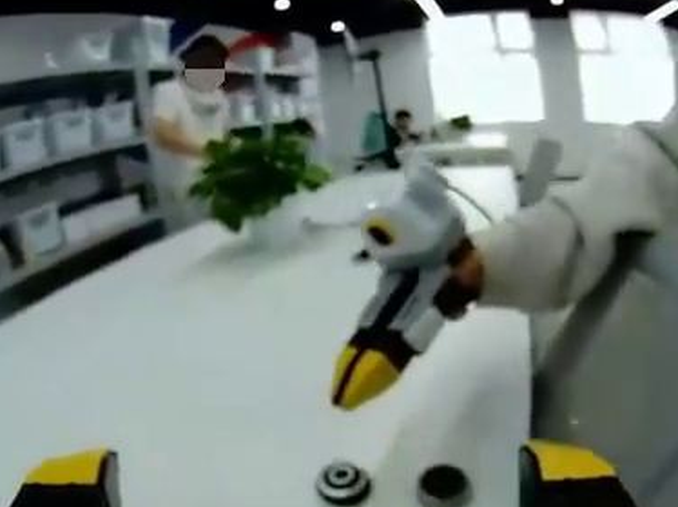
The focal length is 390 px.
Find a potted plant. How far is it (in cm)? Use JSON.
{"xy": [252, 174], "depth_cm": 88.3}
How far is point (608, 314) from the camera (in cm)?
28.5
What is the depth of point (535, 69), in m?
3.946
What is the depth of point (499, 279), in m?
0.305
